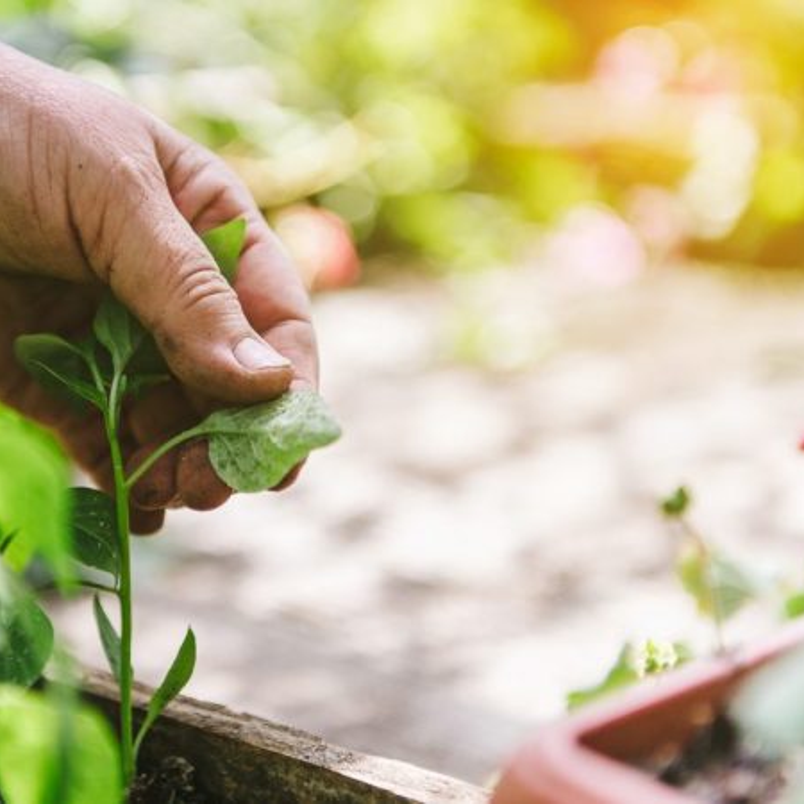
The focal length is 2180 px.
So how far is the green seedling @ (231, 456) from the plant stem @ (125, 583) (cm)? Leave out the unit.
5.4
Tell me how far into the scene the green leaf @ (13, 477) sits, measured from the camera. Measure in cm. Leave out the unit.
54.4
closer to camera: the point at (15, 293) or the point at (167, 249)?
point at (167, 249)
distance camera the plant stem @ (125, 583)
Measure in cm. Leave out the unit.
67.8
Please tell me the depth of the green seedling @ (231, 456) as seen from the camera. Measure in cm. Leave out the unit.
69.7
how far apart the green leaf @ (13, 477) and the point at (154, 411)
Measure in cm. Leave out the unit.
31.6
